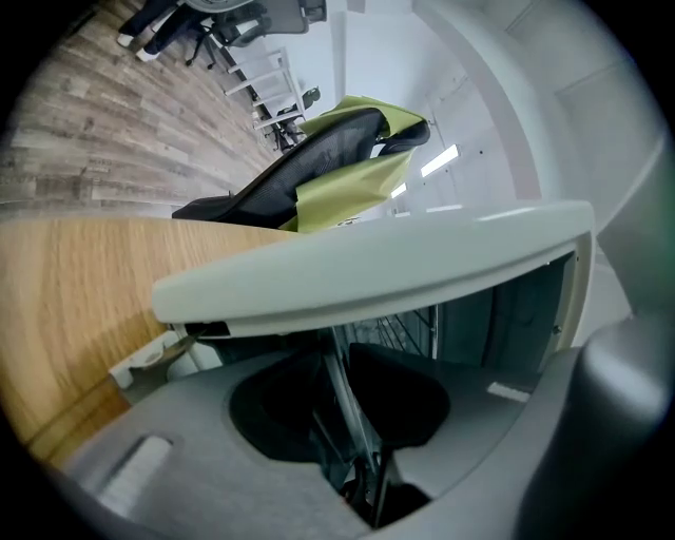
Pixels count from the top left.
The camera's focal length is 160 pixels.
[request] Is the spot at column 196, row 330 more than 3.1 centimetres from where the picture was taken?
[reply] Yes
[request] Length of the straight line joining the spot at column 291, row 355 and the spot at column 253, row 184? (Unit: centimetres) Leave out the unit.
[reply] 38.4
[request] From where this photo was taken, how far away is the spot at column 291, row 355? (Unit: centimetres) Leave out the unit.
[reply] 7.5
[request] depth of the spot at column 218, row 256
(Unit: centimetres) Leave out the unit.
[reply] 12.2
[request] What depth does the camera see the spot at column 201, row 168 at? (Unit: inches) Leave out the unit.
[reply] 35.6
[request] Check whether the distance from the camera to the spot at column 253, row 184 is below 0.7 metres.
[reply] Yes
